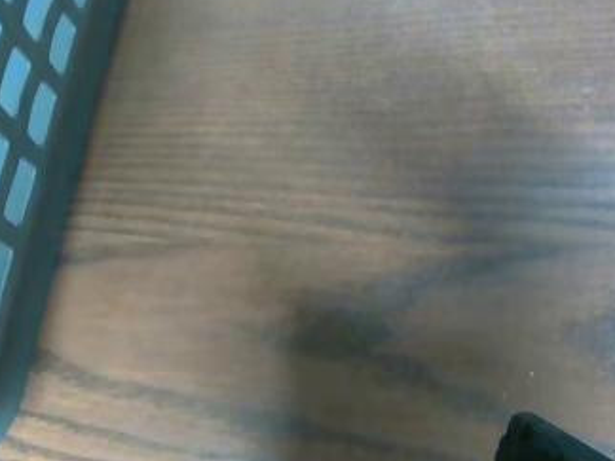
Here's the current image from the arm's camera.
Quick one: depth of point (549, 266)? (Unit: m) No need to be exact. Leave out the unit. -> 0.23
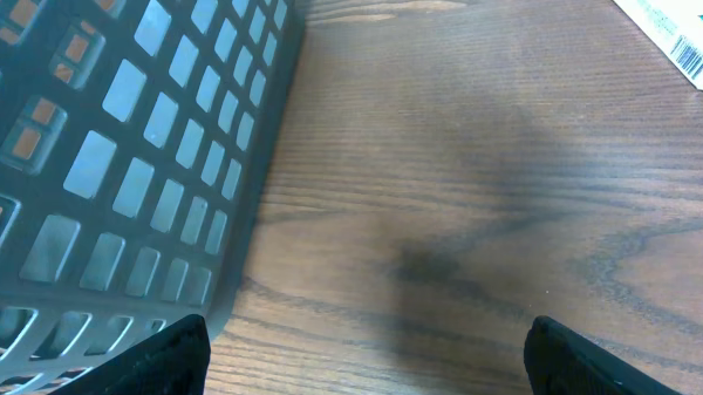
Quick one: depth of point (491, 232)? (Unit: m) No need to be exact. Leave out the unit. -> 0.23
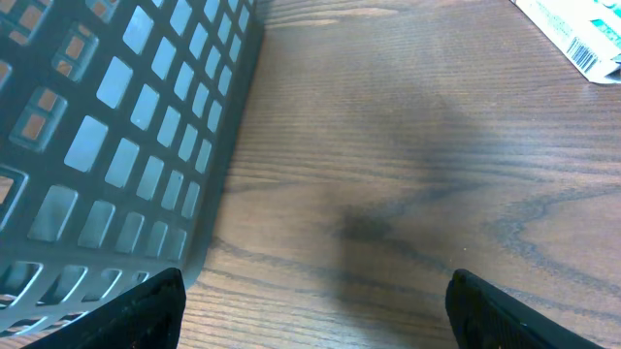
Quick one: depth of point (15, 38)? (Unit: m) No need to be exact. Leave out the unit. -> 0.12
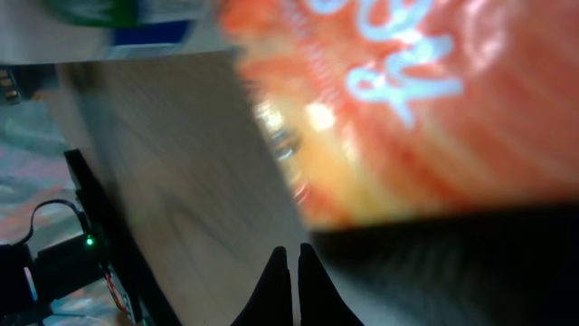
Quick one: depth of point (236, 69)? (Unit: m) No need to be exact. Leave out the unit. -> 0.10
